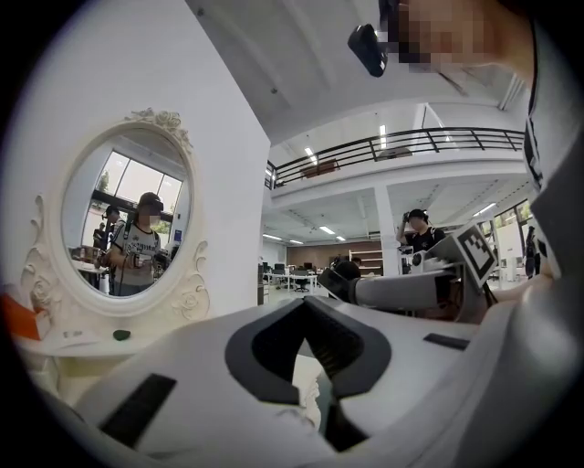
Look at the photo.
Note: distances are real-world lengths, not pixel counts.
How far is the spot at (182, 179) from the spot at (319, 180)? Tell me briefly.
Estimated: 10.5ft.
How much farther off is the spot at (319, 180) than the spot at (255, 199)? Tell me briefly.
Approximately 8.0ft.
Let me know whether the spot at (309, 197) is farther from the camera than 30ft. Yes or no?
no
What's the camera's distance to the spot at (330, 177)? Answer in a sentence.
It's 10.2ft away.
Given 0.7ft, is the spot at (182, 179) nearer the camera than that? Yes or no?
no
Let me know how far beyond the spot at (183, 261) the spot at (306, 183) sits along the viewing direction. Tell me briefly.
Roughly 10.0ft farther from the camera.
